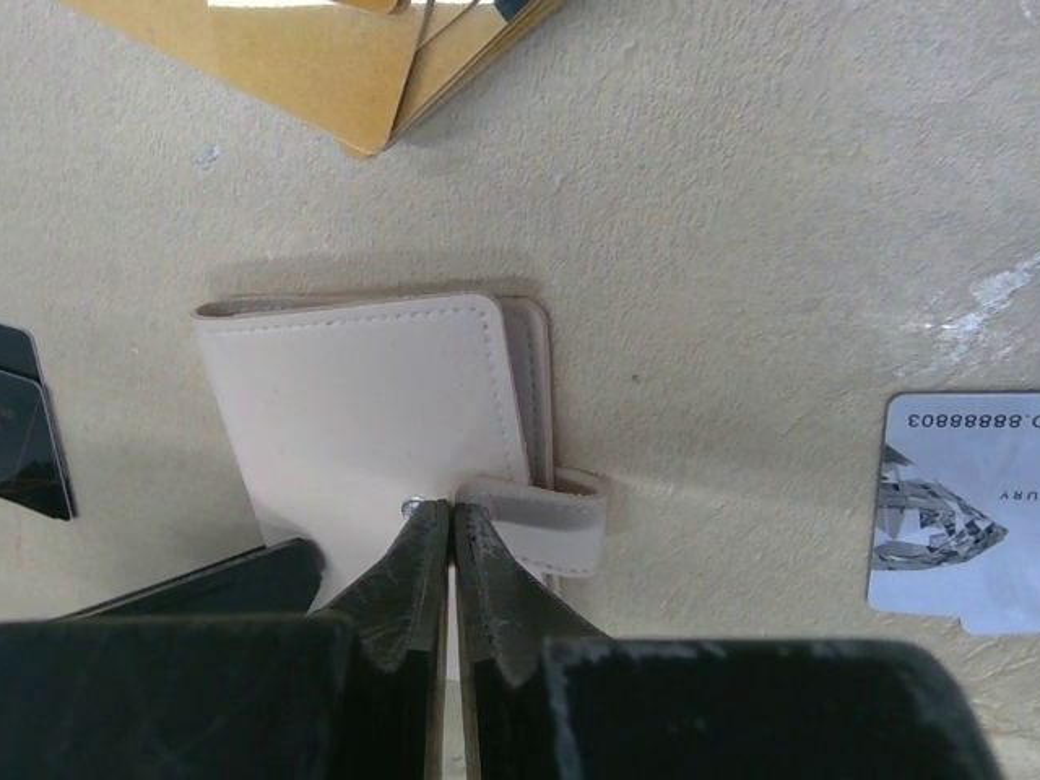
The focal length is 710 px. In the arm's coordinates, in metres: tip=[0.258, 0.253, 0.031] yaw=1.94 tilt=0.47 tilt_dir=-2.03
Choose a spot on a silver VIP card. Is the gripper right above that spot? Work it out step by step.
Silver VIP card: at (1008, 494)
Going straight down, the gripper lands at: (487, 466)
Gap right in the image ≈ 0.103 m
Gap up in the image ≈ 0.015 m (measured in the arm's xy plane; from this camera angle, the point appears below the landing spot)
Image right, in the arm's axes = (cos(yaw), sin(yaw)) = (cos(1.94), sin(1.94)) = (-0.361, 0.933)
Image up, in the arm's axes = (-sin(yaw), cos(yaw)) = (-0.933, -0.361)
Move = gap right × image right + gap up × image up = 0.103 × (-0.361, 0.933) + 0.015 × (-0.933, -0.361) = (-0.051, 0.091) m
Target = tip + move = (0.258, 0.253) + (-0.051, 0.091) = (0.207, 0.344) m
Length of the move = √((-0.051)² + 0.091²) = 0.104 m
Lined up (within 0.02 m)? 0.104 ≥ 0.02, so no
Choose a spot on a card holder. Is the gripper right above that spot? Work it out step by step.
Card holder: at (385, 394)
Going straight down, the gripper lands at: (487, 466)
Gap right in the image ≈ -0.019 m
Gap up in the image ≈ 0.022 m
Image right, in the arm's axes = (cos(yaw), sin(yaw)) = (cos(1.94), sin(1.94)) = (-0.361, 0.933)
Image up, in the arm's axes = (-sin(yaw), cos(yaw)) = (-0.933, -0.361)
Move = gap right × image right + gap up × image up = -0.019 × (-0.361, 0.933) + 0.022 × (-0.933, -0.361) = (-0.014, -0.026) m
Target = tip + move = (0.258, 0.253) + (-0.014, -0.026) = (0.244, 0.227) m
Length of the move = √((-0.014)² + (-0.026)²) = 0.030 m
Lined up (within 0.02 m)? 0.030 ≥ 0.02, so no
